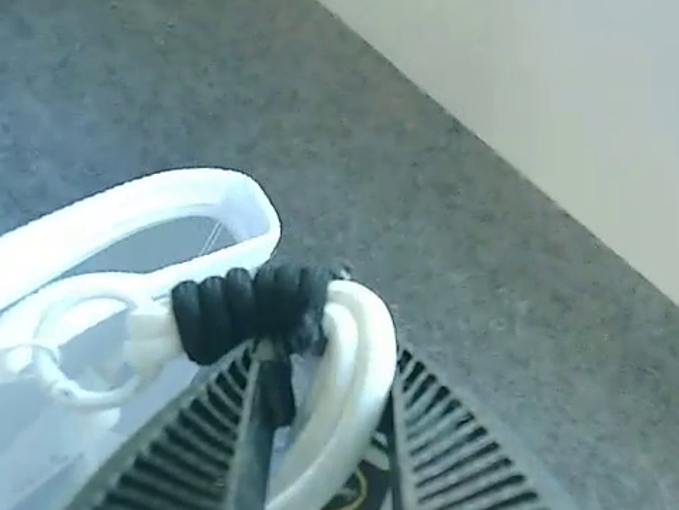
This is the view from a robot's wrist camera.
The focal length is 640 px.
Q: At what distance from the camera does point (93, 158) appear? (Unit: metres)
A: Roughly 0.41 m
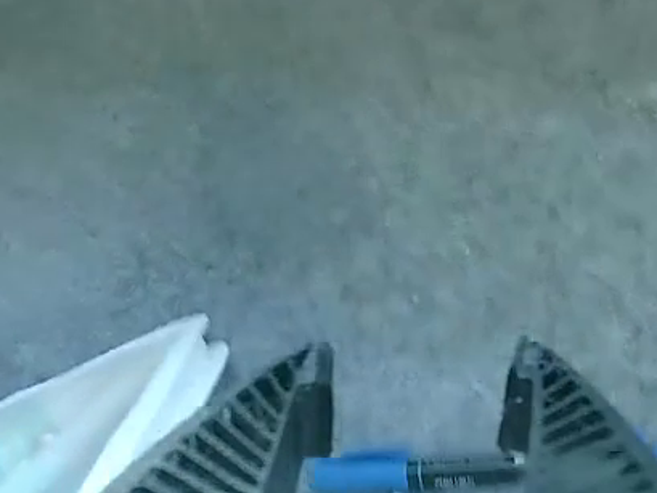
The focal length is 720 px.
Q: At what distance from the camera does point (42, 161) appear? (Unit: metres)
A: Roughly 0.41 m
